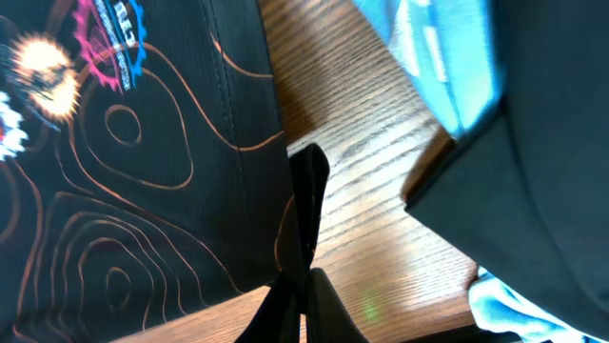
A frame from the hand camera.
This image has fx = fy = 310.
Give me the range from the camera to pixel (344, 158). Tell me briefly.
Its depth is about 0.172 metres.
What's the camera's distance to pixel (108, 154)? Tell me briefly.
That's 0.175 metres.
i need the depth for pixel (398, 291)
Tell me briefly.
Depth: 0.234 metres.
Which sits further from the lens, pixel (105, 81) or pixel (563, 312)? Tell me briefly.
It's pixel (563, 312).
How far off is pixel (57, 90) from whoever took this picture? Tell me briefly.
Depth: 0.158 metres.
Pixel (364, 190) — depth? Tell me briefly.
I'd estimate 0.183 metres.
Using depth, how far is pixel (563, 312) from pixel (398, 291)? Tell me briefly.
Roughly 0.106 metres.
